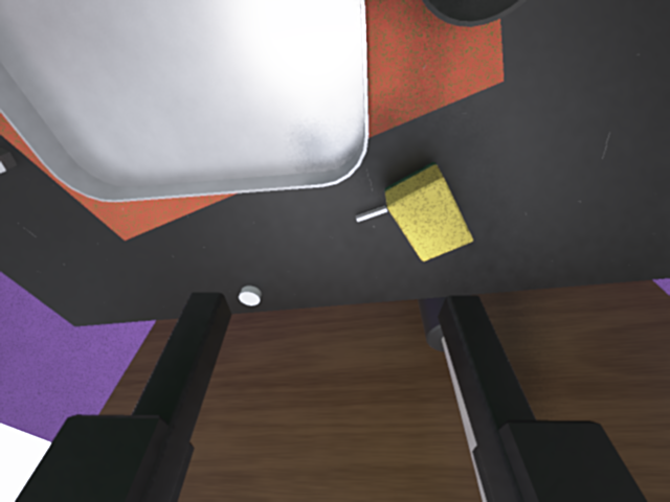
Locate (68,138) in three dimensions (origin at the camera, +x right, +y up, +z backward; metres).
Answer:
(-0.260, 0.110, -0.278)

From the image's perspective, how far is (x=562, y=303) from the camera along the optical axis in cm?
54.2

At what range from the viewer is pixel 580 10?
20.4 centimetres

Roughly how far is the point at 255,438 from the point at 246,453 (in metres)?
0.023

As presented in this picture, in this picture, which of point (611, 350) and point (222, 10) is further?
point (611, 350)

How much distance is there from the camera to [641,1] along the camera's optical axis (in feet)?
0.654

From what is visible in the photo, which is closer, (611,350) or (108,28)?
(108,28)

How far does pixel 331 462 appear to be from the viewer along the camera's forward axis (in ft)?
1.379

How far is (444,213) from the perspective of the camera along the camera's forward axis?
10.91 inches

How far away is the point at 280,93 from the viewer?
0.801 feet

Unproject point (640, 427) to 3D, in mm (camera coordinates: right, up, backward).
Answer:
(414, -239, -386)

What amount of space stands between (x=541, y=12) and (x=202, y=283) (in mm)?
461

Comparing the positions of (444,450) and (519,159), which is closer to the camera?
(519,159)

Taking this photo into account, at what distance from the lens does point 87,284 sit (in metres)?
0.432

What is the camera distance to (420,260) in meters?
0.370

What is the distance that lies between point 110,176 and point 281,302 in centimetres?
26.2

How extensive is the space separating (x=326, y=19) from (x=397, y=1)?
0.052 meters
